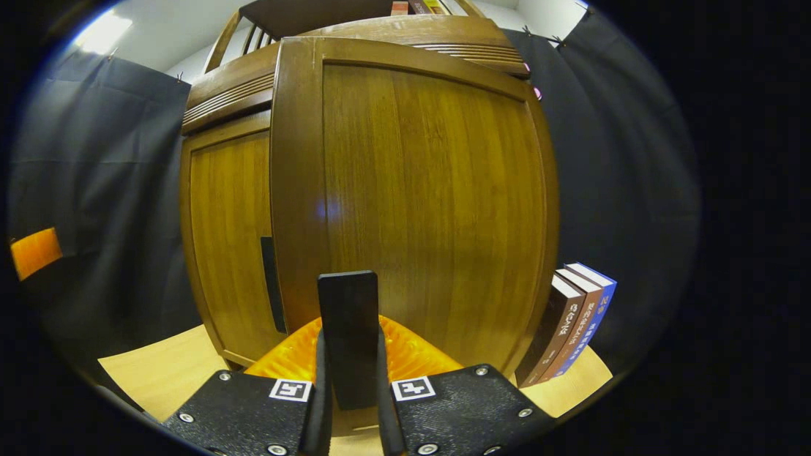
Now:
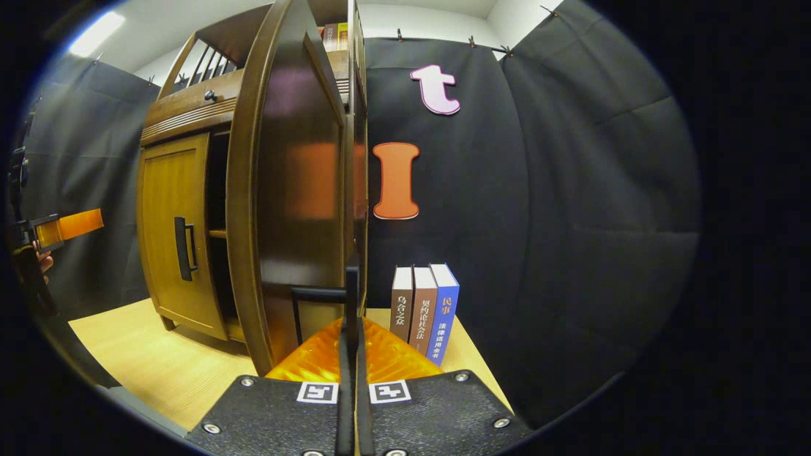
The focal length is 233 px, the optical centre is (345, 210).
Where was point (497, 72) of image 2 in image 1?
[561, 63]
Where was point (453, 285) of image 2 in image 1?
[611, 284]
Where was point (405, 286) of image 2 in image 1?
[574, 292]
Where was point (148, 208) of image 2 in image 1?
[206, 219]
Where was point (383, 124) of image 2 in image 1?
hidden
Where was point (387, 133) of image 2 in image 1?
hidden
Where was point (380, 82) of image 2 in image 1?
hidden
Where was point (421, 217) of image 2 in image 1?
hidden
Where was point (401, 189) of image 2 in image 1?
hidden
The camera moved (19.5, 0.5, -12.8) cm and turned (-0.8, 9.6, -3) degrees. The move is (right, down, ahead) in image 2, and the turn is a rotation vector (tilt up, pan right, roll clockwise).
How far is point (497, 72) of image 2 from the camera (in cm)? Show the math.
Match in image 1: (561, 63)
Lens distortion: too large to triangulate
Estimated depth ≈ 69.3 cm
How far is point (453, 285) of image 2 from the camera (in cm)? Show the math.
Match in image 1: (611, 284)
Lens distortion: too large to triangulate
Estimated depth ≈ 35.0 cm
